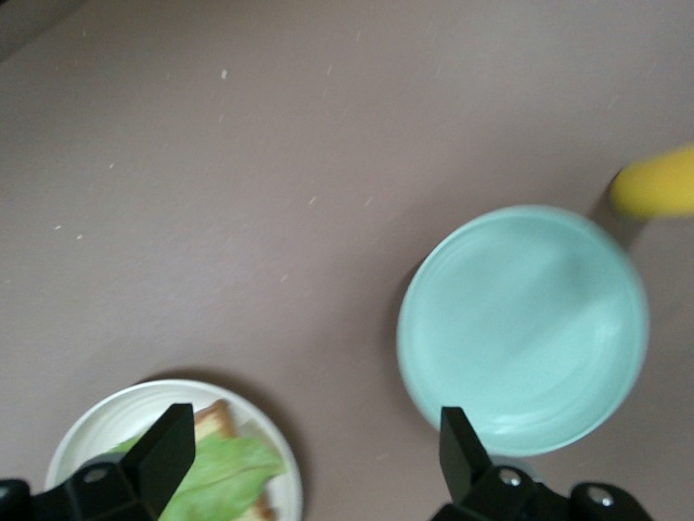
[INFO] L/R of the yellow bottle w.r.t. gripper: Right
[INFO] end effector to the yellow bottle axial: 0.15 metres
[INFO] wrist-cam vertical offset from the gripper's centerline to the yellow bottle: Up: 0.10 metres
